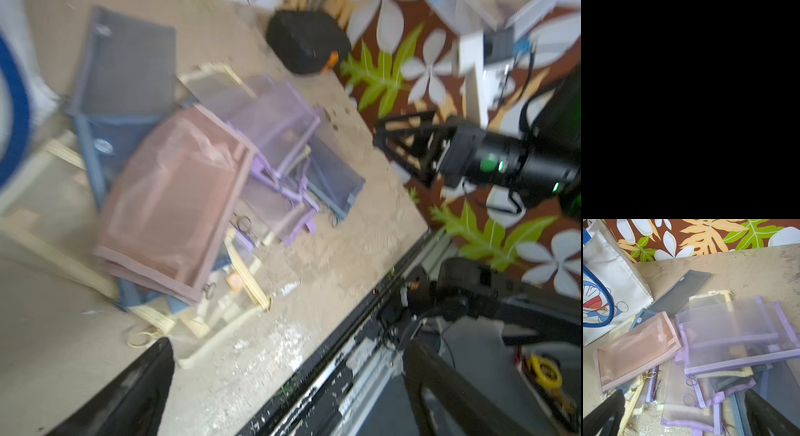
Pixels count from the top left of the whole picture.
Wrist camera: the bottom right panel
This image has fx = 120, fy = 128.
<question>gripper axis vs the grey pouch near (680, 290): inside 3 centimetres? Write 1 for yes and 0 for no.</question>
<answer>1</answer>
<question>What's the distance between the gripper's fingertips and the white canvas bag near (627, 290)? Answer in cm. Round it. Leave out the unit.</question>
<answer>39</answer>
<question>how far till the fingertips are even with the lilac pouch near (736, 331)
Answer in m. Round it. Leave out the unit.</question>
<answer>0.17</answer>
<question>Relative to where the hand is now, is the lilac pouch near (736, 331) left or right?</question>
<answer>right</answer>
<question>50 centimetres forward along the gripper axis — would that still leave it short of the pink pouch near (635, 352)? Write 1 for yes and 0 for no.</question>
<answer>0</answer>
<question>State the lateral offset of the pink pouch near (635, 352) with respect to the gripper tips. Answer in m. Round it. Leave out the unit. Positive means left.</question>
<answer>0.13</answer>
